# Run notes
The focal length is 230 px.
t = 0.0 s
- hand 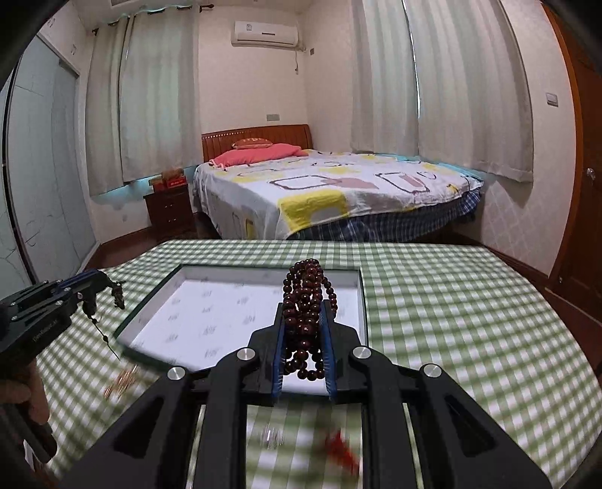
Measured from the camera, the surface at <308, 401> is 187 millimetres away.
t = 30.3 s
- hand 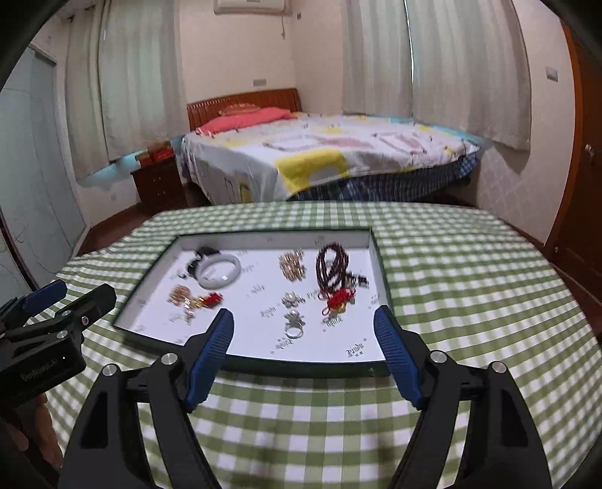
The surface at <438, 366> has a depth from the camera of 64 millimetres.
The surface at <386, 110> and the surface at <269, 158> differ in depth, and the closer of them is the surface at <269, 158>.
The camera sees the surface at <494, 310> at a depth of 217 millimetres.
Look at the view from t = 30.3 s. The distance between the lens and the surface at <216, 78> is 1865 millimetres.
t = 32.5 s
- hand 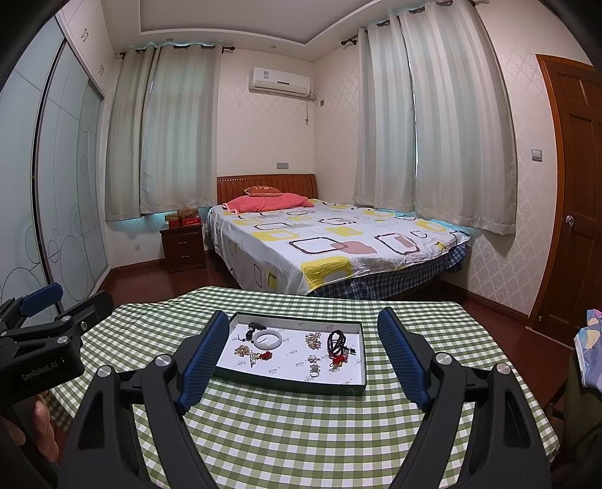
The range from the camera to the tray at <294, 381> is 363 millimetres.
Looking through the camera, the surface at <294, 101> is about 2739 millimetres away.
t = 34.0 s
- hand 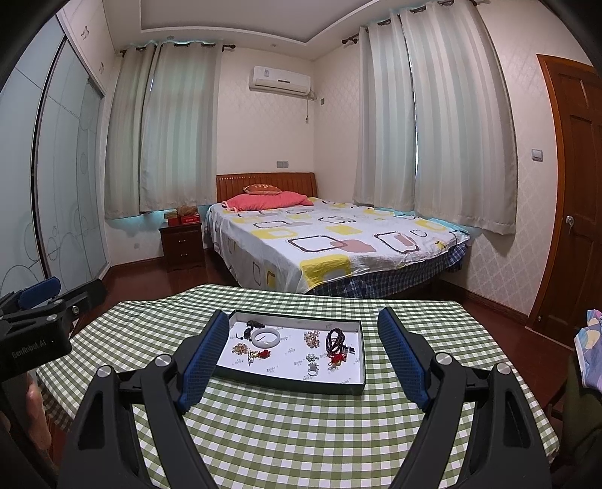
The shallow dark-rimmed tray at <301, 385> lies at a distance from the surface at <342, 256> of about 604 millimetres.
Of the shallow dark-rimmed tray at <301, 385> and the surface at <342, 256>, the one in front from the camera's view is the shallow dark-rimmed tray at <301, 385>.
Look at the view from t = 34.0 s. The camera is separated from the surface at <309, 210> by 2189 millimetres.
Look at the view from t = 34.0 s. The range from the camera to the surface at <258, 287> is 1177 millimetres.
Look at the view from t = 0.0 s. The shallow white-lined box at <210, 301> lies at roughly 349 millimetres from the camera.
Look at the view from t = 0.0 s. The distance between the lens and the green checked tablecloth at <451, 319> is 270 millimetres.
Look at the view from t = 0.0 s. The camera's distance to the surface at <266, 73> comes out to 2192 millimetres.
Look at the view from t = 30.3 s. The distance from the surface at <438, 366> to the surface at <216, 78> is 2846 millimetres.
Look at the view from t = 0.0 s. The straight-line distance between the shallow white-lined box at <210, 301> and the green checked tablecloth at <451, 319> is 371 millimetres.
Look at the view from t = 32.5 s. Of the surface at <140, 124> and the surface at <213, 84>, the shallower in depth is the surface at <140, 124>.
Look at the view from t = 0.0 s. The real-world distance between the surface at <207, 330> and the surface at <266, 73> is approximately 3026 millimetres.
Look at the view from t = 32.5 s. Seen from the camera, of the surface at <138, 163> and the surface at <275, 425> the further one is the surface at <138, 163>.
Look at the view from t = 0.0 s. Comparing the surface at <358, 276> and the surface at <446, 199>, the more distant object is the surface at <446, 199>.
